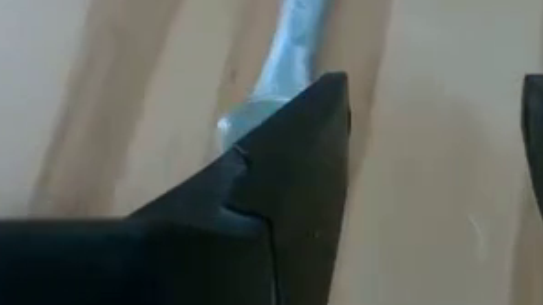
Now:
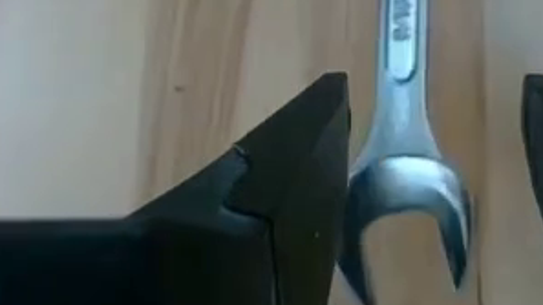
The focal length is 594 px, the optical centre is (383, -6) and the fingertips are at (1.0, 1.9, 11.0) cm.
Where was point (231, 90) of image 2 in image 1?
[156, 49]
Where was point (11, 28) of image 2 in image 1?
out of view
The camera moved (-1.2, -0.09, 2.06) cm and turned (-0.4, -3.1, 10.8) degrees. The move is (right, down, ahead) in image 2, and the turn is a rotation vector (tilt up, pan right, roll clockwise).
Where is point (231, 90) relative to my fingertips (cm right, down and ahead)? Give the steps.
Same point in image 1: (156, 49)
Lens distortion: small
Corrected for the turn = (156, 49) rotated by (0.4, 3.1, -10.8) degrees = (206, 82)
Parallax in x = 206 - 231 = -25 px
Pixels from centre = 206 - 383 = -177 px
Depth = (focal length * move right - pixels from centre * move ahead) / parallax = (594 * (-1.2) - (-177) * 2.06) / (-25) = (-712.8 - (-364.62)) / (-25) = -348.18 / (-25) = 13.9 cm
Right of the camera = (x - centre x) * depth / focal length = (231 - 383) * 13.9 / 594 = -3.6 cm
Down from the camera = (y - centre y) * depth / focal length = (90 - (-6)) * 13.9 / 594 = 2.2 cm
Offset = (right, down, depth) - fingertips = (-3.6, 2.2, 13.9) - (1.0, 1.9, 11.0) = (-4.6, 0.3, 2.9) cm
Between the fingers? no
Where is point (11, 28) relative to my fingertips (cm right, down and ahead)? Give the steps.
Same point in image 1: out of view, so can't triangulate
Estimated depth ≈ 15.8 cm
Right of the camera = (x - centre x) * depth / focal length = (11 - 383) * 15.8 / 594 = -9.9 cm
Down from the camera = (y - centre y) * depth / focal length = (28 - (-6)) * 15.8 / 594 = 0.9 cm
Offset = (right, down, depth) - fingertips = (-9.9, 0.9, 15.8) - (1.0, 1.9, 11.0) = (-10.9, -1.0, 4.8) cm
Between the fingers? no
